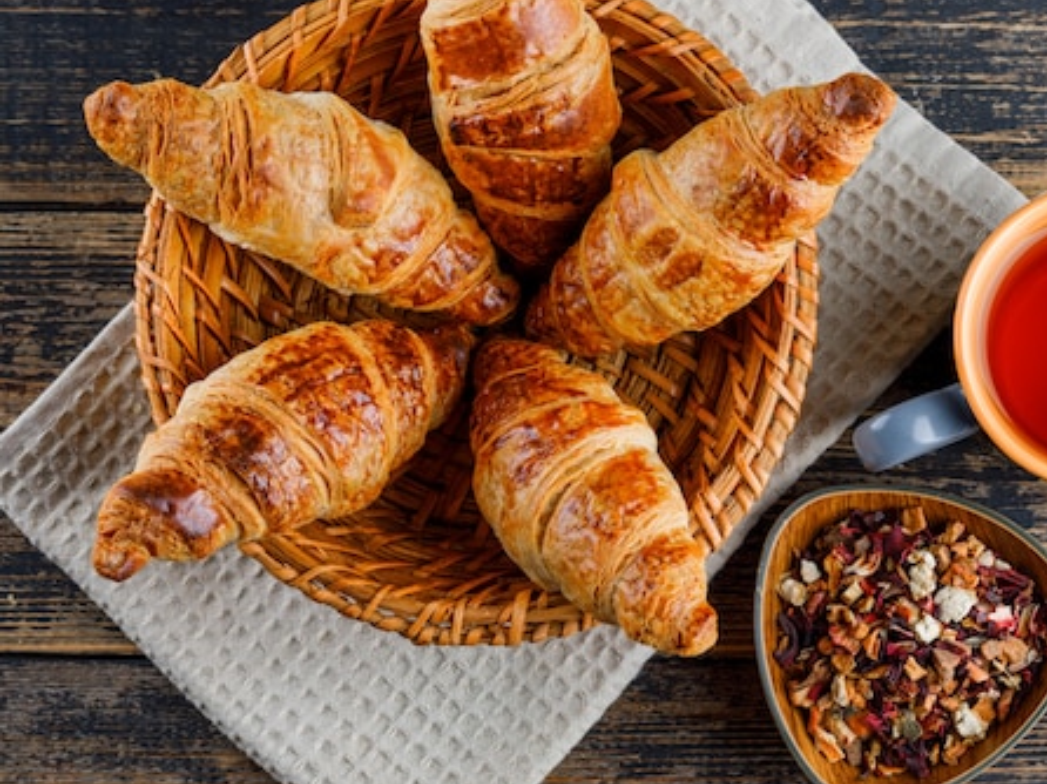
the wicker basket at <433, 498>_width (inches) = 8.1
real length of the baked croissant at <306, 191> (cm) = 13.0
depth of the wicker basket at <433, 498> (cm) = 66.4
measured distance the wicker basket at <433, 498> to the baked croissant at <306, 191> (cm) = 12.1
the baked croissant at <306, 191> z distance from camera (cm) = 58.9
